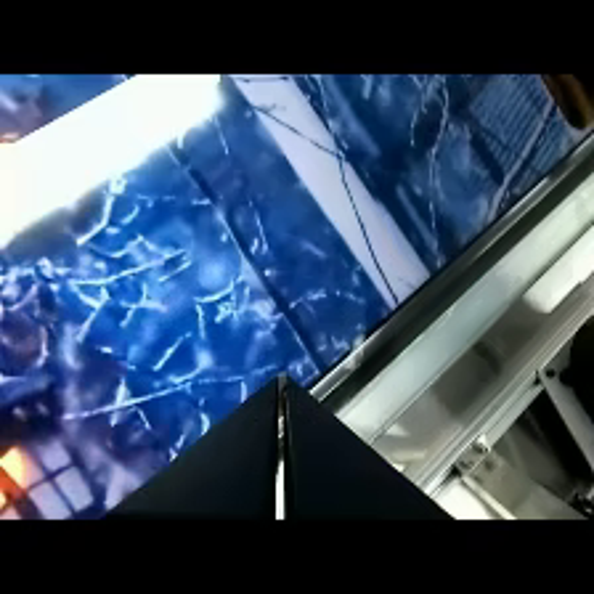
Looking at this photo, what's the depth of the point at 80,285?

It's roughly 46.3 cm from the lens.

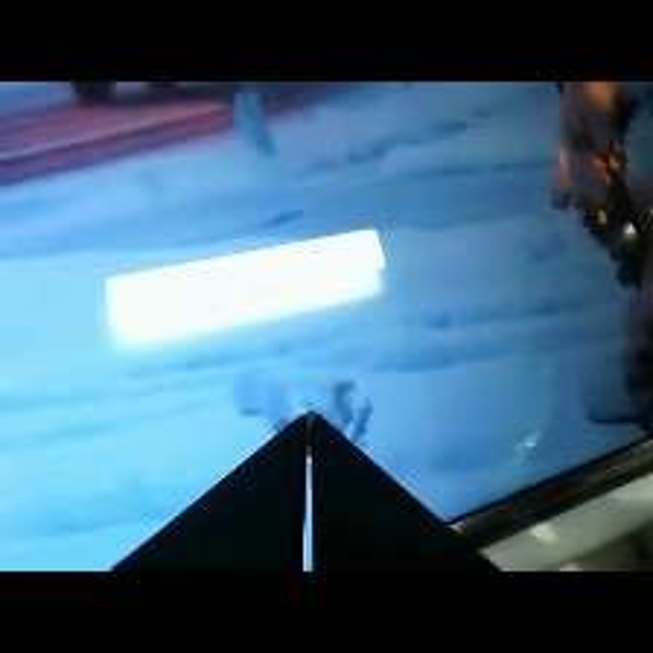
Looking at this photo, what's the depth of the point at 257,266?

It's roughly 56.9 cm from the lens.

